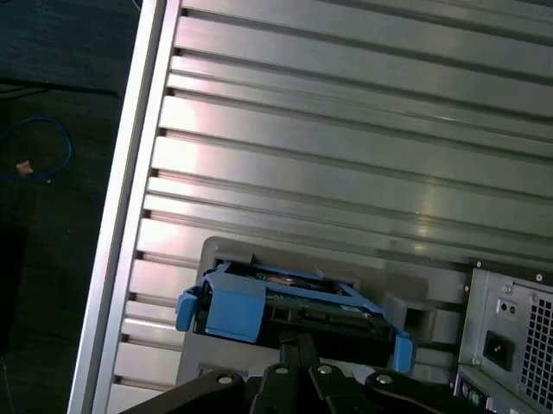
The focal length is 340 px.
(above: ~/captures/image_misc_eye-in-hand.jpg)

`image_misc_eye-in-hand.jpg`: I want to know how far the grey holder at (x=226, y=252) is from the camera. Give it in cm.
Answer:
Roughly 29.9 cm.
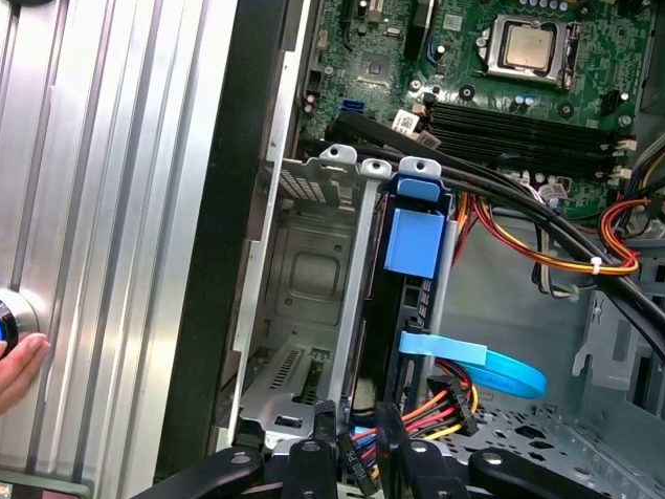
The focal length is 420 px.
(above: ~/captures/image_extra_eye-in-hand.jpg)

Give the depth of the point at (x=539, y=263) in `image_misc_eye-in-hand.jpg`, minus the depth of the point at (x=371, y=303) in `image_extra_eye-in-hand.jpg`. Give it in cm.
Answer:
15.8 cm.
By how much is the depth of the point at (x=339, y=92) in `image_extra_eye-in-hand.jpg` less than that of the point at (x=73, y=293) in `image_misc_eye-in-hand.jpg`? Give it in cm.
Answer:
78.8 cm.
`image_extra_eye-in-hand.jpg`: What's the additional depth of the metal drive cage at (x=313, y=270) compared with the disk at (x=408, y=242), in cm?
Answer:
Roughly 15.9 cm.
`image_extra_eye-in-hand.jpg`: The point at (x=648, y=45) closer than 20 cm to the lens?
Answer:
Nope.
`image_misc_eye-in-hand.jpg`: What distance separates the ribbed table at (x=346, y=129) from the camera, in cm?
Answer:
Roughly 32.9 cm.
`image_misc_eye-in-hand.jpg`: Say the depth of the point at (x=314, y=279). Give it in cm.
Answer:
Roughly 28.6 cm.
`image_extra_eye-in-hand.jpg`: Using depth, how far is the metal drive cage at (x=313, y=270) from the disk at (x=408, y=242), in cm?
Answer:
Roughly 16.6 cm.
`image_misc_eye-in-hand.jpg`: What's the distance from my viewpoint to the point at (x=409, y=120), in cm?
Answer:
Roughly 33.1 cm.
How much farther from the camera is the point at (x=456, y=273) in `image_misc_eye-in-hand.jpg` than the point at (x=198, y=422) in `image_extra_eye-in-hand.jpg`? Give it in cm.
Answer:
17.3 cm.
